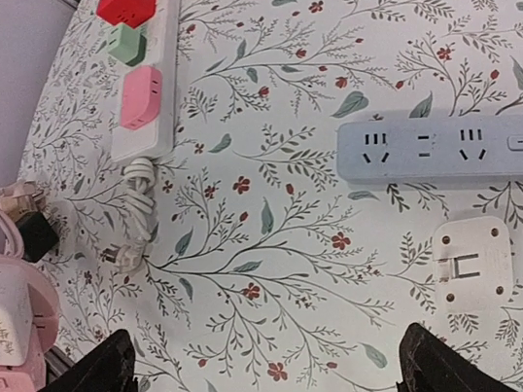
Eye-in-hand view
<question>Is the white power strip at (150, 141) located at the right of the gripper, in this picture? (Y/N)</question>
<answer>N</answer>
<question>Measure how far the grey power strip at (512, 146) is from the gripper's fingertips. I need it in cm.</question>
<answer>roughly 20.2 centimeters</answer>
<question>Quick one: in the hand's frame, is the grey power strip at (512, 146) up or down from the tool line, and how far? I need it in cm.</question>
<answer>3.2 centimeters up</answer>
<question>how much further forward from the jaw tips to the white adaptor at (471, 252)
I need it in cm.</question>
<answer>roughly 8.8 centimeters</answer>
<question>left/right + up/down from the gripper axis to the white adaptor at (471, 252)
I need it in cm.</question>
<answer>14.0 centimeters to the right, 3.8 centimeters down</answer>
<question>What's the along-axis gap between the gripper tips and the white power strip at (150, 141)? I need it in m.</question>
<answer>roughly 0.256 meters</answer>
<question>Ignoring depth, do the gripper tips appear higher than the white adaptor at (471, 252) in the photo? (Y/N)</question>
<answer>N</answer>
